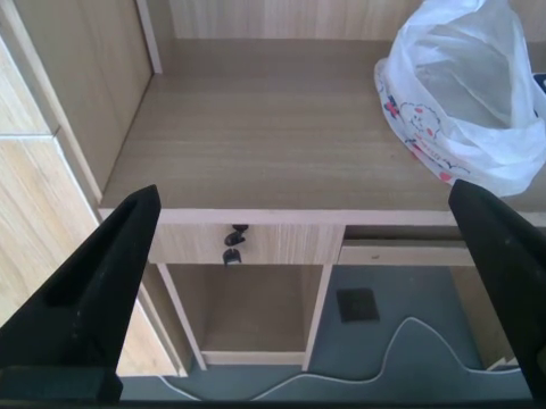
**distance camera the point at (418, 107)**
48.2 centimeters.

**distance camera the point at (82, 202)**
43.2 centimeters.

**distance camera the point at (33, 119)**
34.9 centimeters.

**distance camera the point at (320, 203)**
45.4 centimeters.

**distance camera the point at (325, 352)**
99.8 centimeters.

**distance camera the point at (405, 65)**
51.1 centimeters.

